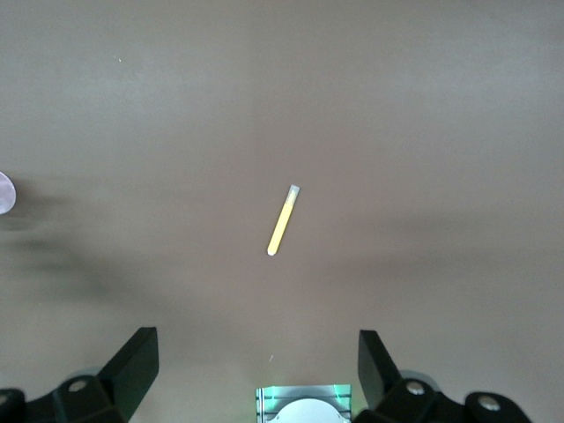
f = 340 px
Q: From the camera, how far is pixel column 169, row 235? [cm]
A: 61.2
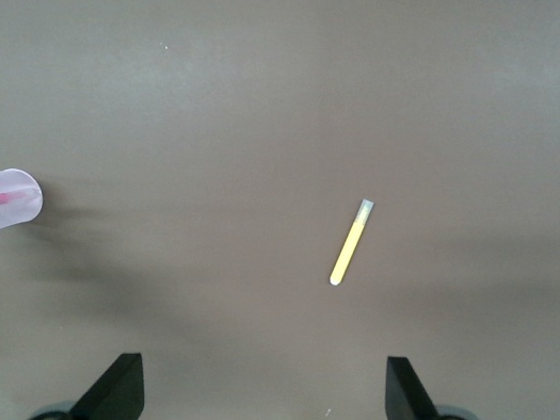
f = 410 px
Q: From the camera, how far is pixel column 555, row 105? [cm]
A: 52.5
